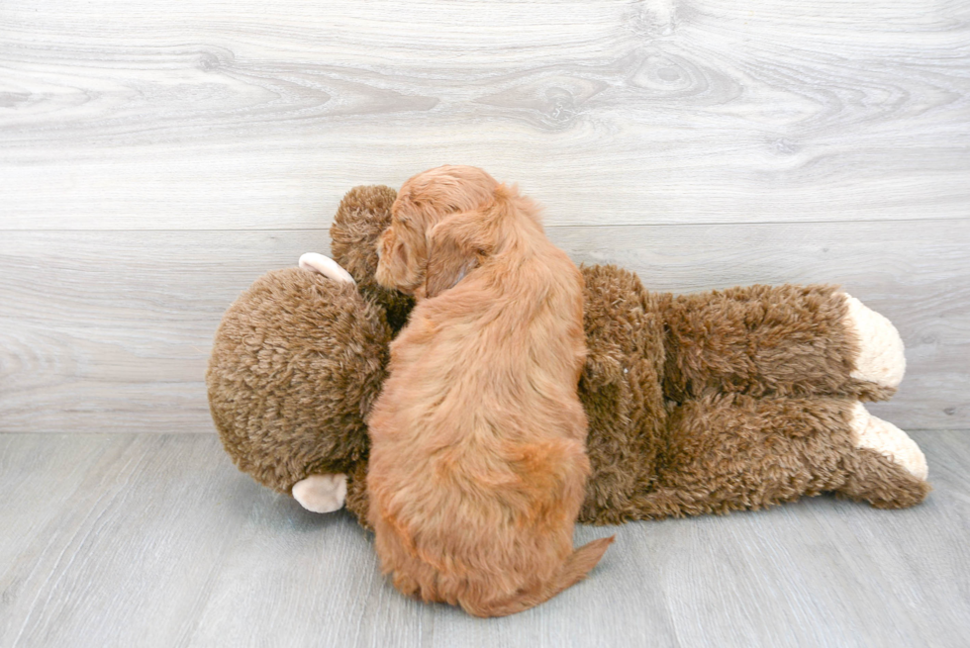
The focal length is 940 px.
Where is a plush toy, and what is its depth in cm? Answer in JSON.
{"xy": [636, 389], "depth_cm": 78.5}
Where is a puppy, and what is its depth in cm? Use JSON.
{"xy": [478, 400], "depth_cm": 67.5}
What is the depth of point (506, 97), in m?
0.845
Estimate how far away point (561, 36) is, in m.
0.833
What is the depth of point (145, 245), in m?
0.903
